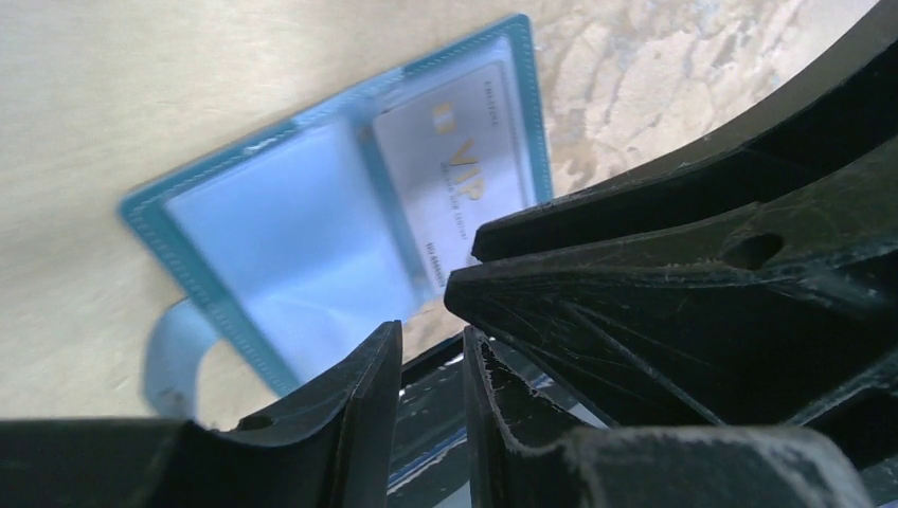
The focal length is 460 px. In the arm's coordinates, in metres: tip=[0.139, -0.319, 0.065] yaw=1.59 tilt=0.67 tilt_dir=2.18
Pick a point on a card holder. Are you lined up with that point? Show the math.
Card holder: pixel (307, 230)
Spot straight below the gripper: (372, 273)
Offset right in the picture ≈ -0.023 m
Offset up in the picture ≈ 0.024 m
Picture right, in the arm's axes = (cos(yaw), sin(yaw)) = (cos(1.59), sin(1.59)) = (-0.019, 1.000)
Picture up, in the arm's axes = (-sin(yaw), cos(yaw)) = (-1.000, -0.019)
Move = offset right · picture right + offset up · picture up = -0.023 · (-0.019, 1.000) + 0.024 · (-1.000, -0.019) = (-0.024, -0.023) m
Goal = tip + move = (0.139, -0.319) + (-0.024, -0.023) = (0.115, -0.342) m
Length of the move = √((-0.024)² + (-0.023)²) = 0.033 m
Lined up (within 0.02 m)? 0.033 ≥ 0.02, so no
